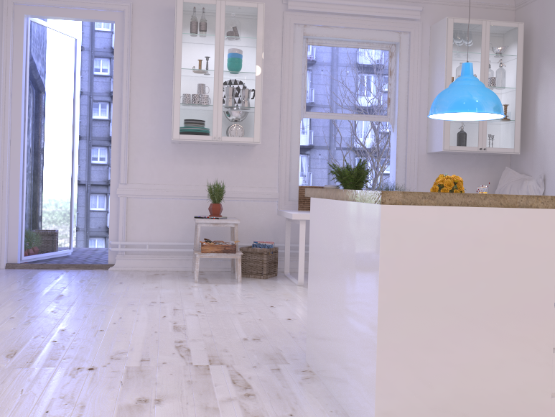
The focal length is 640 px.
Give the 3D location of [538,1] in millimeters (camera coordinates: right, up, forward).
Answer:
(2597, 2052, 6292)

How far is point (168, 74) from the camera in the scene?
6.13 m

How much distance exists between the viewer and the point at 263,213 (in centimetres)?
634

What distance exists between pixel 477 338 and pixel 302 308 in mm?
2381

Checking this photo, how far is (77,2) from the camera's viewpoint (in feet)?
19.5

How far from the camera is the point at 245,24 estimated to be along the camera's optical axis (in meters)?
5.84

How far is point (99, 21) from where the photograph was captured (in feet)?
20.0

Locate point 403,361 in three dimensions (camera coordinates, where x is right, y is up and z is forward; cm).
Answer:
(42, -51, 212)

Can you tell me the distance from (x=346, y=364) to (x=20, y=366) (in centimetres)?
150

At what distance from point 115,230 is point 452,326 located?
179 inches

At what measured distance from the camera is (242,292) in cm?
502

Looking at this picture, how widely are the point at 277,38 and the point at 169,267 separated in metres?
2.49

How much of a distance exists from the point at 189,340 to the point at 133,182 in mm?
2964

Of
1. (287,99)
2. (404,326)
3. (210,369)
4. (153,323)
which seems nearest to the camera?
(404,326)

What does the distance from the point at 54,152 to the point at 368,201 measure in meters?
5.19

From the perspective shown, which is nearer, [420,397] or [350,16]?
[420,397]

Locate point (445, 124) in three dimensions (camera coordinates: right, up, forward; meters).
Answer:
(1.64, 0.82, 6.21)

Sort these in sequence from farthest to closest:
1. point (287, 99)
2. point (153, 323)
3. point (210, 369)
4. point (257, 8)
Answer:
1. point (287, 99)
2. point (257, 8)
3. point (153, 323)
4. point (210, 369)

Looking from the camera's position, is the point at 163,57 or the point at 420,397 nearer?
the point at 420,397

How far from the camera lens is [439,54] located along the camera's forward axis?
633 cm

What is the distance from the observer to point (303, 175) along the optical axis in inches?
386

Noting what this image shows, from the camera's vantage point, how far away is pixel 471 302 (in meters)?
2.15
